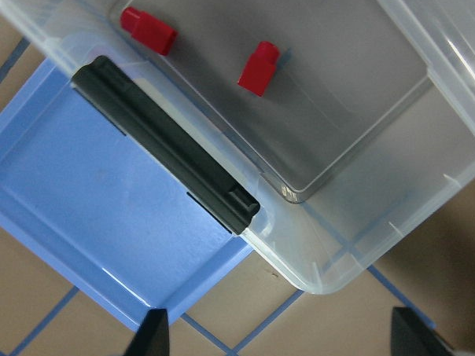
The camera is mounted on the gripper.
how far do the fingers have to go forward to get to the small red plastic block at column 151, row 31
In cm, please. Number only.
25.3
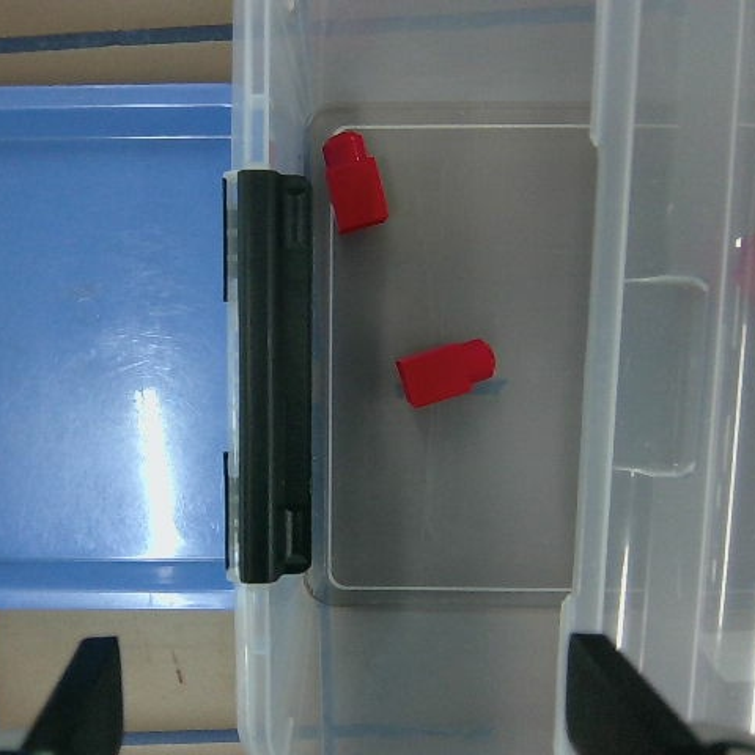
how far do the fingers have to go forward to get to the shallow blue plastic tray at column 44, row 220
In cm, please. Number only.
33.6
